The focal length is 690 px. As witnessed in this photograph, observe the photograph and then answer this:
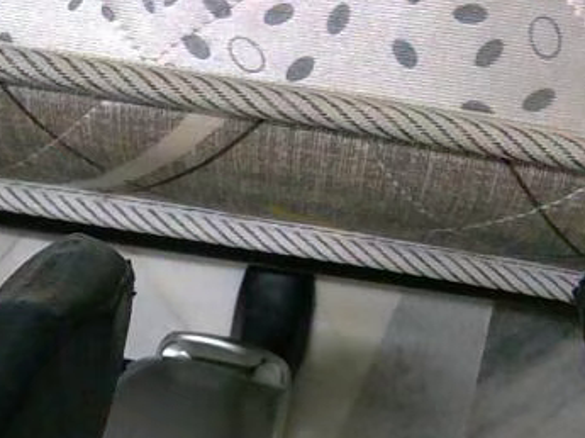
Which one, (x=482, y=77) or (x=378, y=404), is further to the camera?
(x=378, y=404)

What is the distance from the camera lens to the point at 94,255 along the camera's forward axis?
0.093m

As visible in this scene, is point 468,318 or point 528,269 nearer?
point 528,269

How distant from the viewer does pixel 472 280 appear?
256mm

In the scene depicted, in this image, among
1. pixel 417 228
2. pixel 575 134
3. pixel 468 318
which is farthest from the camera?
pixel 468 318

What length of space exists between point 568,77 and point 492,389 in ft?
1.622

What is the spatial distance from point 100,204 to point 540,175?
15.9cm

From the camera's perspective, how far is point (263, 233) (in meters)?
0.256

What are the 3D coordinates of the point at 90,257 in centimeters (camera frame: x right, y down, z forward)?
(-2.7, 0.5, 9.2)

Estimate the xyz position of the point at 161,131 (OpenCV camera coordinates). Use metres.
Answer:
(-0.040, -0.026, 0.209)

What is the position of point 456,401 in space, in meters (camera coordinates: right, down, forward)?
(0.157, 0.175, 0.635)

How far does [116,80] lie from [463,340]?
0.503 m

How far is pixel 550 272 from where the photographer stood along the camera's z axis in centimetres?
24.8

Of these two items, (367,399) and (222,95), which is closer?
(222,95)

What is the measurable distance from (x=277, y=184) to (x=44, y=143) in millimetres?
77

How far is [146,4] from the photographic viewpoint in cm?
20.3

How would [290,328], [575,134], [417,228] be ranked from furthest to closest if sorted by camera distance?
[290,328], [417,228], [575,134]

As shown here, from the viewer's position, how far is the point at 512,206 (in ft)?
0.690

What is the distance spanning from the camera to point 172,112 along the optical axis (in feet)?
0.672

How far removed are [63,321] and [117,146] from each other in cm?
15.1

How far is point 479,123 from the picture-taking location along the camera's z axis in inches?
7.61

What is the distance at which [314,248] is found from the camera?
0.256m

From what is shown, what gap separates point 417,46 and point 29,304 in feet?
0.501
